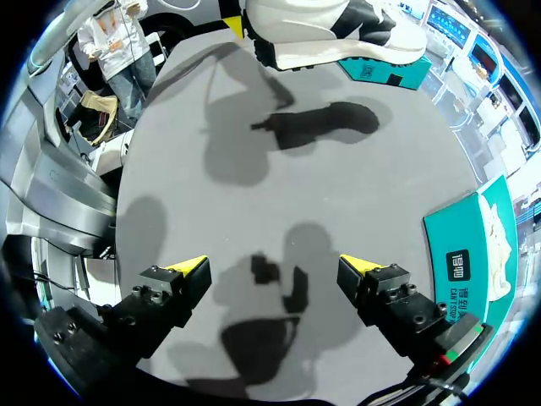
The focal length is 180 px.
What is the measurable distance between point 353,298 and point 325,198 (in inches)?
8.09

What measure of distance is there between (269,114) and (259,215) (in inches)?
8.21

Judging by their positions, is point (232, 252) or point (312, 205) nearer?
point (232, 252)

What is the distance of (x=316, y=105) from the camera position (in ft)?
1.157

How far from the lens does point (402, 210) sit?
26.6 cm

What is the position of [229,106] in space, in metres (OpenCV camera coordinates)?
(-0.099, -0.194, 0.356)

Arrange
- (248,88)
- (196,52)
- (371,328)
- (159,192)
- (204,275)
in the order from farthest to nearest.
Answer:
(196,52), (248,88), (159,192), (371,328), (204,275)

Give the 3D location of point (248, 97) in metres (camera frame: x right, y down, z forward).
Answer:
(-0.060, -0.221, 0.365)

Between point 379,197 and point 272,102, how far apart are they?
0.949ft

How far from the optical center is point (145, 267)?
0.781 feet

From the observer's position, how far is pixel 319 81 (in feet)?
1.268

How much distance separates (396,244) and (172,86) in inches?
26.70

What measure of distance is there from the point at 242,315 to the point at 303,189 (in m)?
0.218

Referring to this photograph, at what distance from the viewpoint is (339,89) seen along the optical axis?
14.84 inches

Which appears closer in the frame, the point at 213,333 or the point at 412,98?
the point at 213,333

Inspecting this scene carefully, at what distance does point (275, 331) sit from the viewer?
20.8cm

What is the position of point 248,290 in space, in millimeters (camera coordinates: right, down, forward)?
(-37, 139, 232)

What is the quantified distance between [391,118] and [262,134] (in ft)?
1.052

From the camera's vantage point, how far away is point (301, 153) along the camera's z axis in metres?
0.308

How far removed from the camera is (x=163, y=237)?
0.259 m

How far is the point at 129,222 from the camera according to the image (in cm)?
26.6

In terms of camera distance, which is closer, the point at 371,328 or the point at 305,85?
the point at 371,328

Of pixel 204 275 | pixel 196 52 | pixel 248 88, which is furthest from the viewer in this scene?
pixel 196 52
